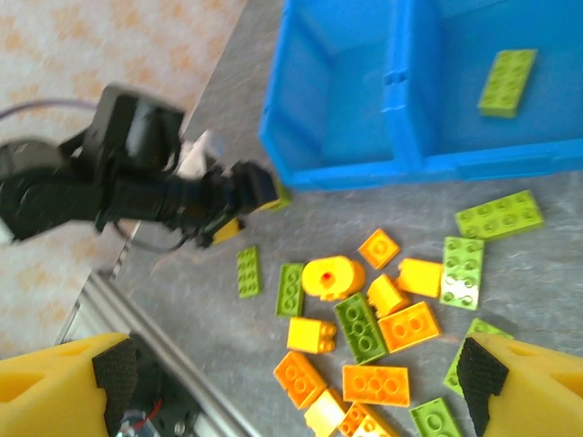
State the distance between the gripper fingertips and the orange brick @ column 410, row 327. Tell me briefly.
=> The orange brick @ column 410, row 327 is 26.8 cm away.
Forward distance along the gripper's axis, fingertips to the green lego @ column 513, row 64? Tell me briefly.
=> Approximately 30.9 cm.
Advance the TCP 46 cm along its approach direction: would it remain short of the green brick @ column 513, row 214?
=> No.
Specify the displacement of the fingertips to the blue bin @ column 377, row 81, resolved along the gripper's left-right, up-down and forward-back axes. Answer in a sentence.
=> I'd say 10.6 cm to the right, 2.8 cm up and 41.9 cm forward.
how much sideways and how much vertical for the gripper to target the green lego @ column 513, row 64
Tell me briefly.
=> That's 21.5 cm to the right and 5.5 cm up.
What's the lateral misalignment of the green brick @ column 513, row 214 relative to the jaws? Tell me briefly.
=> 19.3 cm to the right.
